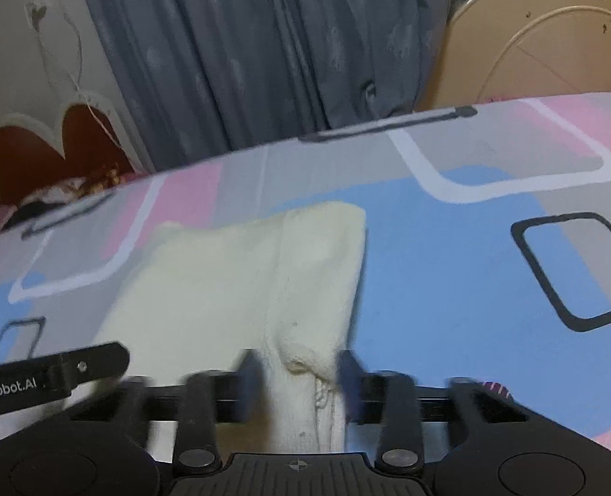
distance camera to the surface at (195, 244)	22.9 centimeters.
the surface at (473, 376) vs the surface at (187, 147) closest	The surface at (473, 376).
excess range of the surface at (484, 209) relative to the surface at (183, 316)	8.4 centimeters.
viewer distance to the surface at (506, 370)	16.2 centimeters.
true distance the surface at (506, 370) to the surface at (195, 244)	21.3 centimeters.
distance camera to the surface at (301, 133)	129.6 centimeters.
